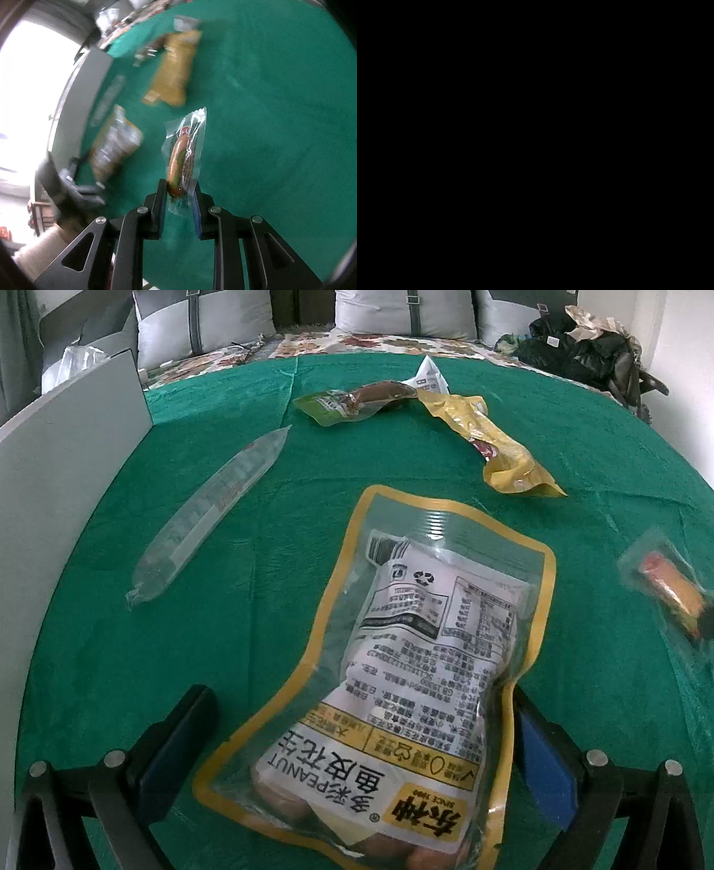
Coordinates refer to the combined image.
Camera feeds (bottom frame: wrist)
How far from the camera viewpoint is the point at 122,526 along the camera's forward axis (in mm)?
168

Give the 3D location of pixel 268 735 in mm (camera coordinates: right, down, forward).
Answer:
(-30, 52, 96)

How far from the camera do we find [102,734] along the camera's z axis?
90 mm

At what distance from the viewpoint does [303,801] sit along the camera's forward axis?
0.231ft

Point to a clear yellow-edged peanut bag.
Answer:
[402,654]

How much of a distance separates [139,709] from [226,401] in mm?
317

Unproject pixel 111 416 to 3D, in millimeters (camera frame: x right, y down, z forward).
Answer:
(-210, -145, 192)

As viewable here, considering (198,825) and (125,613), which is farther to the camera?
(125,613)

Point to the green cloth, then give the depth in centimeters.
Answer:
[613, 455], 24.5 centimeters

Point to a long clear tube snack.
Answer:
[212, 507]

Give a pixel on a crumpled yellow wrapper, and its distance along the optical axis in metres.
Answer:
[502,450], 0.181 metres

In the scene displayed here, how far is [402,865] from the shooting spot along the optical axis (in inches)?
2.33

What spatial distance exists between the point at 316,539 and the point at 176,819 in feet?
0.451

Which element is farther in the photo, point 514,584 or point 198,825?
point 514,584

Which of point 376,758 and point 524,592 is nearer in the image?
point 376,758

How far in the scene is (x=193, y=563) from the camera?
5.76 inches

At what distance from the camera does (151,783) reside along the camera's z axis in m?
0.057

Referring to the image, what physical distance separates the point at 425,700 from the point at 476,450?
0.201m

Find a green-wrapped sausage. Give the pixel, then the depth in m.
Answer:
[355,401], 0.236 m

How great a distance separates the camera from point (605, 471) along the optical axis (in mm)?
220

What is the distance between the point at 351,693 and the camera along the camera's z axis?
8.8 cm

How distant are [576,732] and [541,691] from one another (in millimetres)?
25

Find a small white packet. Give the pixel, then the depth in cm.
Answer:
[431,373], 26.0 cm
